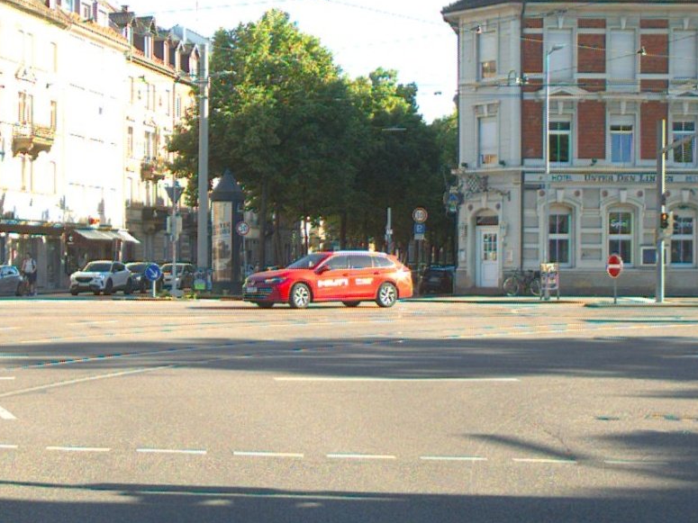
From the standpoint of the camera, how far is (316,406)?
13.9 metres

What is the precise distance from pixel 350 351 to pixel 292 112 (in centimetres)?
4889

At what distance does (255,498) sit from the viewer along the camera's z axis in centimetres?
878

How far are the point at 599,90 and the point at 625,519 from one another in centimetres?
5163

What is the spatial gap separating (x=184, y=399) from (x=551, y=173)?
45.6m

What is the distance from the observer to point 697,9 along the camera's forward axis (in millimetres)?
59441

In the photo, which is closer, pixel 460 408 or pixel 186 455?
pixel 186 455

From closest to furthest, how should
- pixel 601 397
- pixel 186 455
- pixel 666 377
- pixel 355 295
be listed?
pixel 186 455 → pixel 601 397 → pixel 666 377 → pixel 355 295

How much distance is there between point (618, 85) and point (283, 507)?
5229cm

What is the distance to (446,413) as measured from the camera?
1362 cm

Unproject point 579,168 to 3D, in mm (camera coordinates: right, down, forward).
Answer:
(9086, -3513, 58753)

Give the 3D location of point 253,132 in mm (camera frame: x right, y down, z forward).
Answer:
(-4337, -5575, 66042)

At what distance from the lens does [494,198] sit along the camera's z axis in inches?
2332

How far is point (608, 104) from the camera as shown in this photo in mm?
59079

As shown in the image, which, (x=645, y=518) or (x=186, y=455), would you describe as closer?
(x=645, y=518)

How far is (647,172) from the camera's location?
5906 centimetres

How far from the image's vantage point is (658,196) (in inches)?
2134

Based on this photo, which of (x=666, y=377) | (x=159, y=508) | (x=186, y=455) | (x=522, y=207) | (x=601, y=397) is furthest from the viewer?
(x=522, y=207)

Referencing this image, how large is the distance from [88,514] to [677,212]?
53.7 metres

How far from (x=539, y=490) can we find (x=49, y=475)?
314 cm

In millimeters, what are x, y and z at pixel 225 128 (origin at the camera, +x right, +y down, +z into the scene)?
(-5838, -6020, 68690)

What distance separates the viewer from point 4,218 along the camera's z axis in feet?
253

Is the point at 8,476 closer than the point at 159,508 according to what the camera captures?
No
